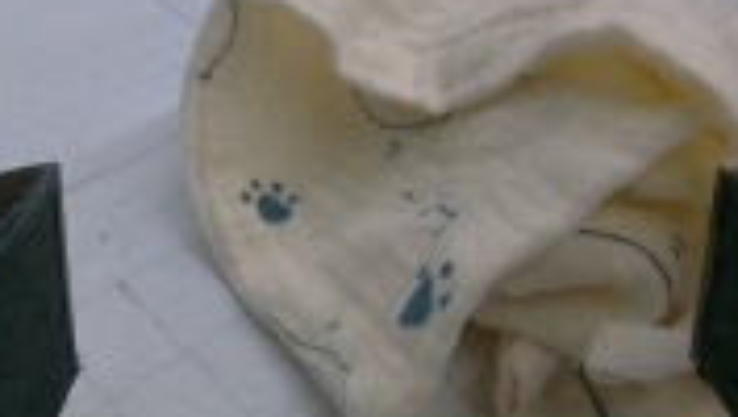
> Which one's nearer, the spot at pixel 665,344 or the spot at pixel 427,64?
The closer one is the spot at pixel 665,344.
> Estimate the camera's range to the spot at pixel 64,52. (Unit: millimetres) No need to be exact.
258 millimetres from the camera.
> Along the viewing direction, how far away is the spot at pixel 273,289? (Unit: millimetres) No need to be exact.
200 millimetres, roughly.
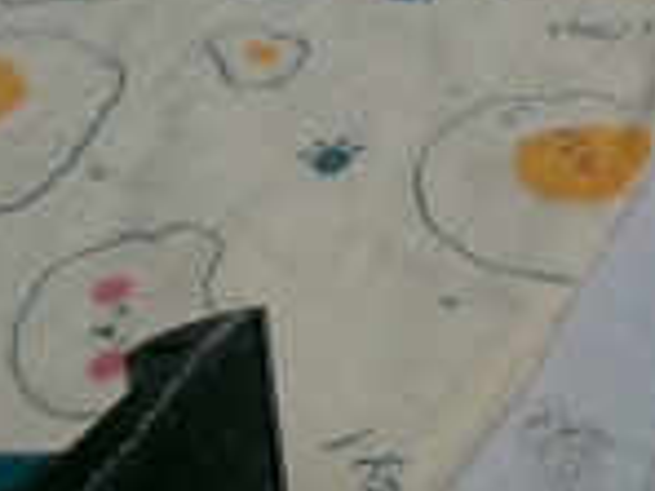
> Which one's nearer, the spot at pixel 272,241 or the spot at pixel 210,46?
The closer one is the spot at pixel 272,241.
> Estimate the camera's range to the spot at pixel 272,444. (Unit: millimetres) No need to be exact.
107 millimetres from the camera.
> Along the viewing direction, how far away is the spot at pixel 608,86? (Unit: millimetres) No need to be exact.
271 millimetres, roughly.
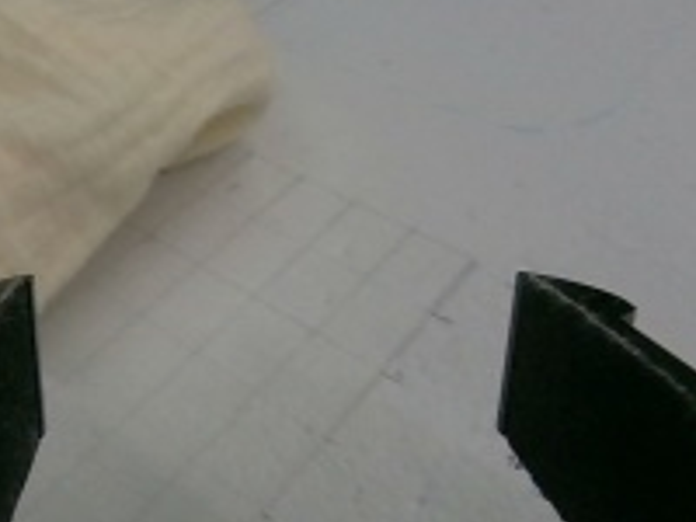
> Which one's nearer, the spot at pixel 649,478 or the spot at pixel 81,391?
The closer one is the spot at pixel 649,478.
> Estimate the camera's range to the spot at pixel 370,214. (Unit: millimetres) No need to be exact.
227 millimetres from the camera.
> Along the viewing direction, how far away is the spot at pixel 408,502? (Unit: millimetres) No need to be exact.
164 millimetres, roughly.
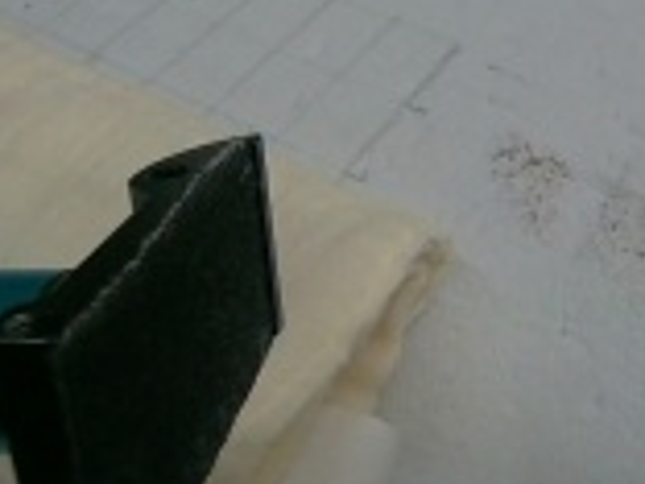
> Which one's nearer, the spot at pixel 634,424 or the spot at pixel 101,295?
The closer one is the spot at pixel 101,295.
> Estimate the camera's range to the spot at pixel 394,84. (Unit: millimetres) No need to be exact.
218 millimetres from the camera.
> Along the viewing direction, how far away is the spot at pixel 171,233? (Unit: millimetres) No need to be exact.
84 millimetres, roughly.
